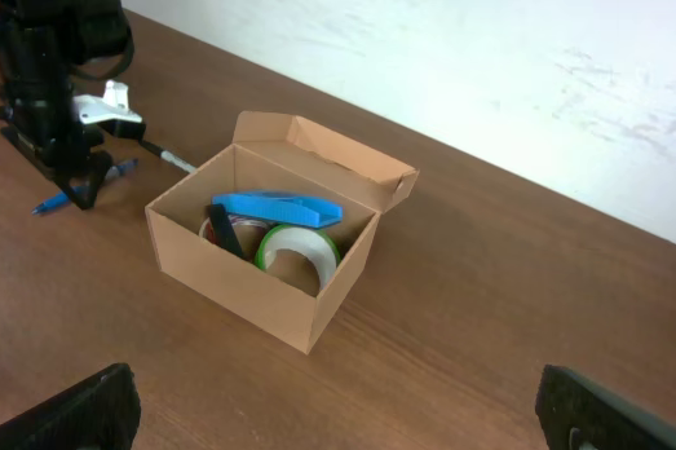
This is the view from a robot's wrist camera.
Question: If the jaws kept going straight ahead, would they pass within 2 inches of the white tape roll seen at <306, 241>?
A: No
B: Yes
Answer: A

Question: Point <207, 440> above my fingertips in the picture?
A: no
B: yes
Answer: A

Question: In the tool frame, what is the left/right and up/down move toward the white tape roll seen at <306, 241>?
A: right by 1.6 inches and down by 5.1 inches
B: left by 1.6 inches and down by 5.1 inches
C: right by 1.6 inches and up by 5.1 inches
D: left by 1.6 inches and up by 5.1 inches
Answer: B

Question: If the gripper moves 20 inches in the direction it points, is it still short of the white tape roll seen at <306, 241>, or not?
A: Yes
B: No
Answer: B

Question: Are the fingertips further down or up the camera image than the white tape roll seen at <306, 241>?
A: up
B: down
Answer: B

